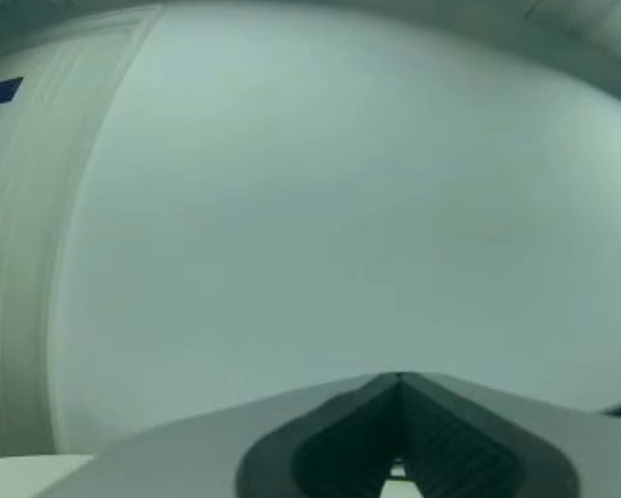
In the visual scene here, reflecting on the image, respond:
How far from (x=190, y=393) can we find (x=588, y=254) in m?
1.191

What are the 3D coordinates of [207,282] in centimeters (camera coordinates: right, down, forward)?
(-22.4, 7.2, 62.8)

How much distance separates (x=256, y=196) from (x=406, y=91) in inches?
21.52

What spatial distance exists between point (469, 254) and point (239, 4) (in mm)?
1126

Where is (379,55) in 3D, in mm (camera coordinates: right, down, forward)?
(192, -630, 787)

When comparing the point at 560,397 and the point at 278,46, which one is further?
the point at 278,46

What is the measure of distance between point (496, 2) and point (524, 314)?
1.493m

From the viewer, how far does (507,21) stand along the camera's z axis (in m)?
0.898

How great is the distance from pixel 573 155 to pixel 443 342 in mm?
896

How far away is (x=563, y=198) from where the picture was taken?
2.247ft

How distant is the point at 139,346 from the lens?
59.8 cm

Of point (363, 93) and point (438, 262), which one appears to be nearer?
point (438, 262)

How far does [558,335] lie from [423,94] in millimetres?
845

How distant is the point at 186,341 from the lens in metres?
0.602

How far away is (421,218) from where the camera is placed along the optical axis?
66.3cm

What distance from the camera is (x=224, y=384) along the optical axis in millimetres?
582

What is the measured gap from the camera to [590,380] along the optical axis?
54.8 cm

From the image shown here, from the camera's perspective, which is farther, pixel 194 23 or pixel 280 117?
pixel 194 23

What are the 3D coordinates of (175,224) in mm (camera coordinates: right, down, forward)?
(-311, -53, 656)

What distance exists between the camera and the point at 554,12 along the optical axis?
82.5cm

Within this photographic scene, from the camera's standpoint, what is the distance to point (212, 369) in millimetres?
589
